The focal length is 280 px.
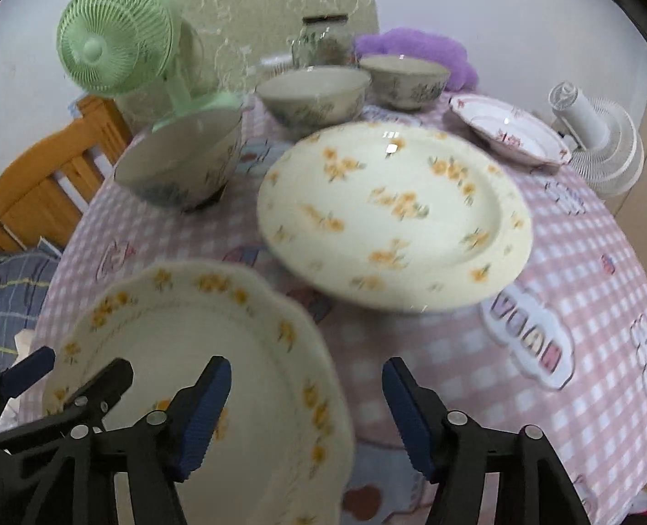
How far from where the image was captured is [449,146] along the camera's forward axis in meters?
0.226

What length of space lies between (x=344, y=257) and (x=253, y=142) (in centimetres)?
23.8

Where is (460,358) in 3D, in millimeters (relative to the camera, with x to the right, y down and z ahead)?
(82, 55, 146)

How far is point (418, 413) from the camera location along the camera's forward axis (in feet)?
0.235

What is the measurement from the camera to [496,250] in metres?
0.150

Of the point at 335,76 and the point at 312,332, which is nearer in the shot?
the point at 312,332

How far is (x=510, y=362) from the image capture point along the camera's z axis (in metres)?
0.139

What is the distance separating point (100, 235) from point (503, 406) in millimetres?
409

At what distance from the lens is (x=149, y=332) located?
0.535 ft

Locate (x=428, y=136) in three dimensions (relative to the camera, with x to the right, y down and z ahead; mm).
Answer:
(100, -121, 236)

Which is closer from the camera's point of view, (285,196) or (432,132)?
(285,196)

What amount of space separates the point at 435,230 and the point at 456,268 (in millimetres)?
59

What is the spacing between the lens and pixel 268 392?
0.139 m

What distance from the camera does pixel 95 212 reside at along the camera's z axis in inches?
11.33

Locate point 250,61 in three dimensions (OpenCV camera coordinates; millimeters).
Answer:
(-131, -396, 430)

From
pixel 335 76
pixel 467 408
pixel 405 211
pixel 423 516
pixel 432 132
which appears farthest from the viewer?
pixel 335 76

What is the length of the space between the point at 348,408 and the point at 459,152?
0.738 feet

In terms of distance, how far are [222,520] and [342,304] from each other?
6.03 inches

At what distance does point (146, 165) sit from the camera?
225 millimetres

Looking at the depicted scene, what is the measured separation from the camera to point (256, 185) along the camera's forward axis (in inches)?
10.21

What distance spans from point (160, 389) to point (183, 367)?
0.076ft

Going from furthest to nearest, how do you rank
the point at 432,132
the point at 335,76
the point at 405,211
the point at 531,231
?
1. the point at 335,76
2. the point at 432,132
3. the point at 405,211
4. the point at 531,231

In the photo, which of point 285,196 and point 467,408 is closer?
point 467,408
